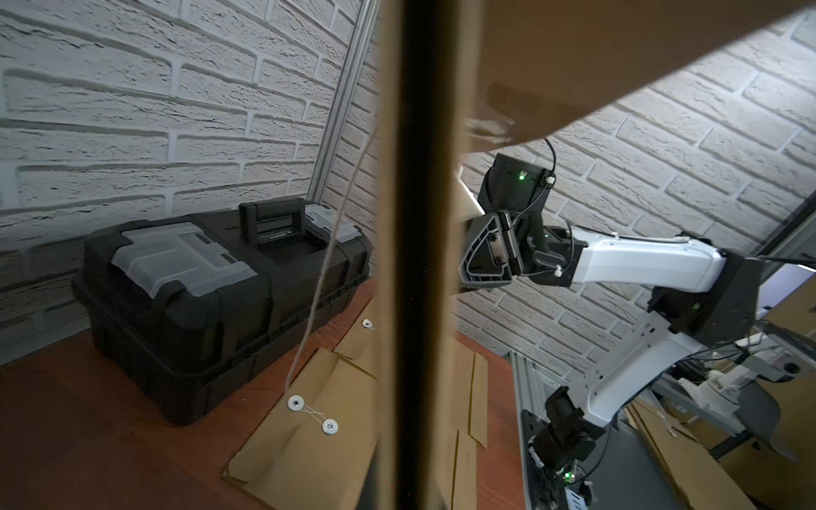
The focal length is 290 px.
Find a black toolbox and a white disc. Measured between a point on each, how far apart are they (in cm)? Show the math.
Black toolbox: pixel (194, 289), depth: about 30.7 cm
White disc: pixel (330, 426), depth: about 43.6 cm
Gap in the image plane: about 23.5 cm
Depth gap = 43.6 - 30.7 = 12.9 cm
Total distance = sqrt(gap in the image plane^2 + depth gap^2) = sqrt(23.5^2 + 12.9^2) = 26.8 cm
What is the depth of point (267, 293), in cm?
36.3
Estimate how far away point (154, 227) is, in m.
0.356
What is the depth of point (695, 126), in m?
0.571
